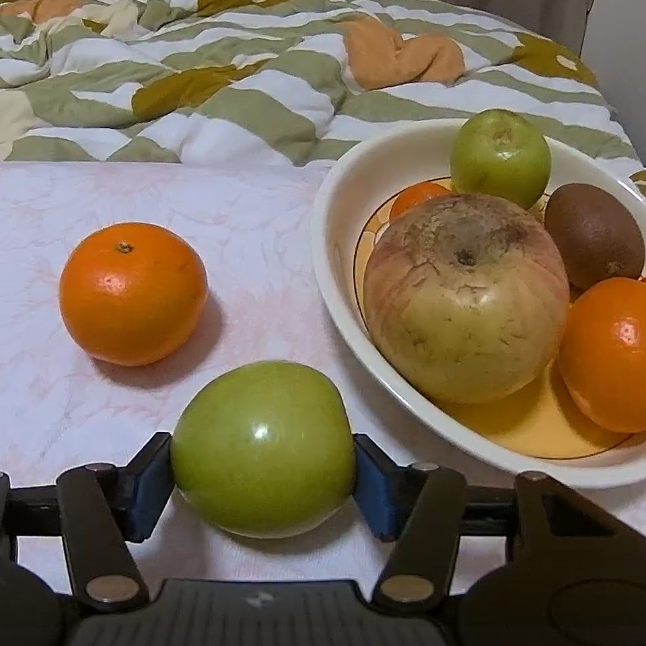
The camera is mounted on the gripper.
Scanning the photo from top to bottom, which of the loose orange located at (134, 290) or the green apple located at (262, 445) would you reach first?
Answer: the loose orange
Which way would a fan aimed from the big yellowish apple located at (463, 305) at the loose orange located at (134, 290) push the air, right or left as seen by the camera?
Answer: left
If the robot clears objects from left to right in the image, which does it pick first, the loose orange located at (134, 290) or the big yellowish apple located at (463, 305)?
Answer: the loose orange
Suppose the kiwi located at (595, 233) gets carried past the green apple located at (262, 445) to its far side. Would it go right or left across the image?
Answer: left
